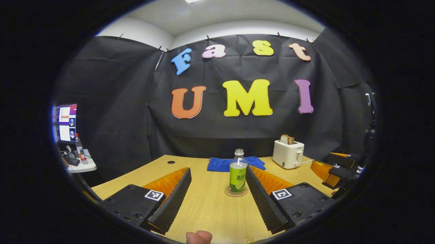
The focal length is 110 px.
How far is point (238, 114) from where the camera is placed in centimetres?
69.0

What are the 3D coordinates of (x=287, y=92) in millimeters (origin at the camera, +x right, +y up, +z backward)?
(494, 258, -613)

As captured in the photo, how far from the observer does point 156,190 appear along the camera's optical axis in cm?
7.8

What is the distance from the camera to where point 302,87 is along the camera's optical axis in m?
0.58

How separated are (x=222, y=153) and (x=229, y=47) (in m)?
1.04

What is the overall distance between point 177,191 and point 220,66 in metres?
0.91

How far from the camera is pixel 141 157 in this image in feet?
2.28

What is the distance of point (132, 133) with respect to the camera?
65.4 centimetres

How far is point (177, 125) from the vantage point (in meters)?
0.77

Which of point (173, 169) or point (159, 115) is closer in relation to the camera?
point (173, 169)

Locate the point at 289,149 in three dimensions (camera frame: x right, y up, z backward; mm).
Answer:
(352, -138, -438)

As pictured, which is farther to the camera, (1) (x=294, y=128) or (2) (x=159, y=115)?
(2) (x=159, y=115)

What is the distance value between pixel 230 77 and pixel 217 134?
479mm

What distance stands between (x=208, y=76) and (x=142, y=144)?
2.728 feet

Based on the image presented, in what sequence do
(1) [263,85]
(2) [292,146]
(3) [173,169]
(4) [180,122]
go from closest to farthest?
(2) [292,146]
(3) [173,169]
(1) [263,85]
(4) [180,122]

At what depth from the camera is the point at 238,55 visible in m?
0.72

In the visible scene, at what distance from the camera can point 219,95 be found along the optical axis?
738mm
